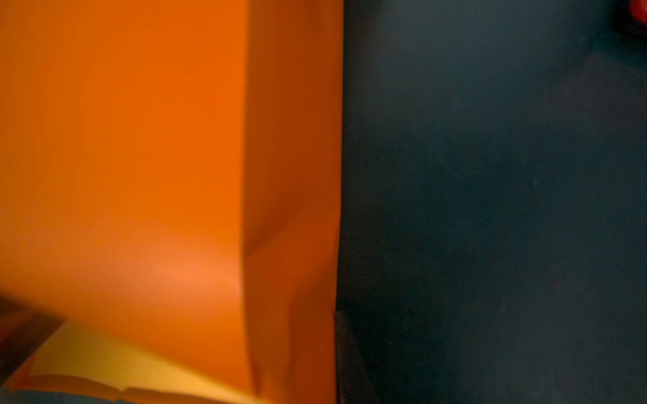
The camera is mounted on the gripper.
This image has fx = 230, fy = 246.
Estimate the camera's range to the spot at pixel (564, 331). In cm, please.
=> 8.3 centimetres
How far into the scene is the spot at pixel (524, 384), counting from the camera in cm?
=> 8.3 centimetres
how far away is the spot at pixel (424, 331) from the camera in this shot
In cm, please.
=> 9.1 centimetres
Length of the straight line joining the spot at pixel (481, 343) and the spot at pixel (564, 331) in cm?
=> 2.9 centimetres
